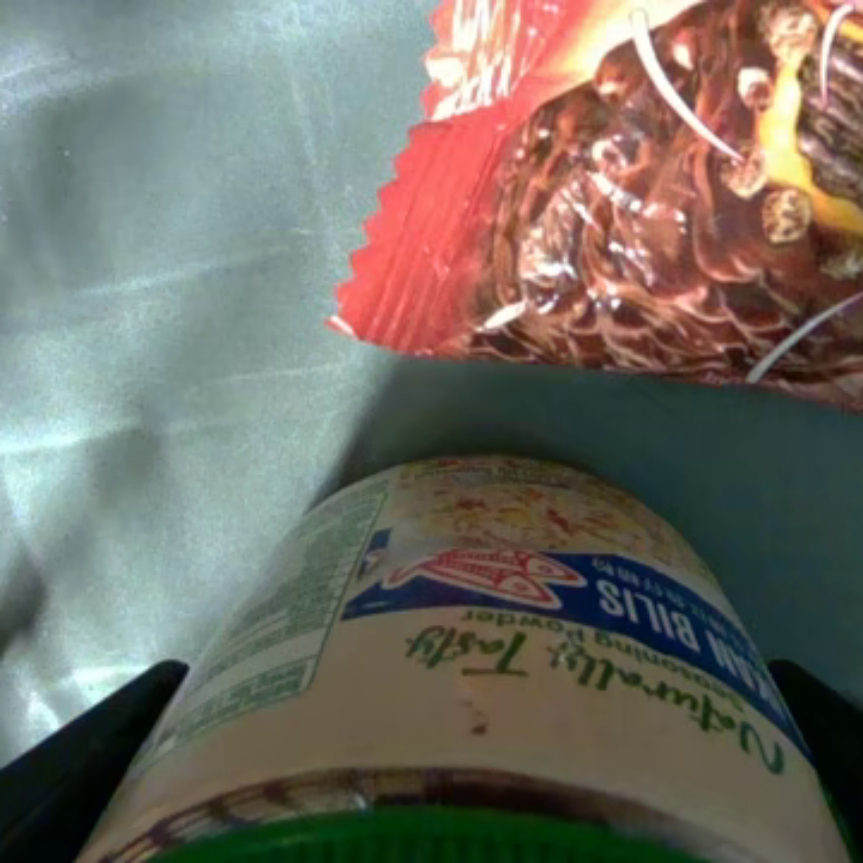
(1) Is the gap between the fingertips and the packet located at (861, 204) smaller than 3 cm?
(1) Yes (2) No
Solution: 2
